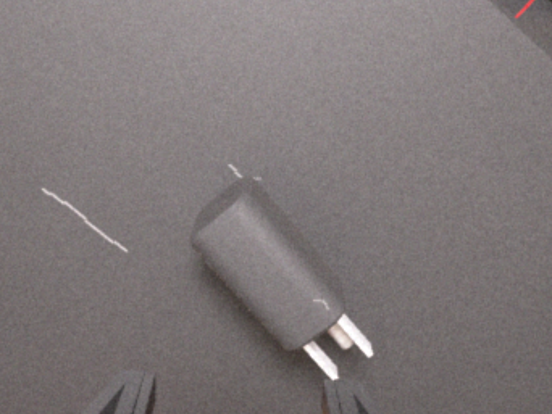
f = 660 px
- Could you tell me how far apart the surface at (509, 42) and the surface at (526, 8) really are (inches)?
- 29.2 inches
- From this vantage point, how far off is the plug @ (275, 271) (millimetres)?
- 178 millimetres
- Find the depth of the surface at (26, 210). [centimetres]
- 20.5 centimetres
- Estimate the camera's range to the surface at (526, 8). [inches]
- 33.7 inches
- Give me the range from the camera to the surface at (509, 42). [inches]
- 7.5 inches
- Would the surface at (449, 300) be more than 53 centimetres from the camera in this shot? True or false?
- false
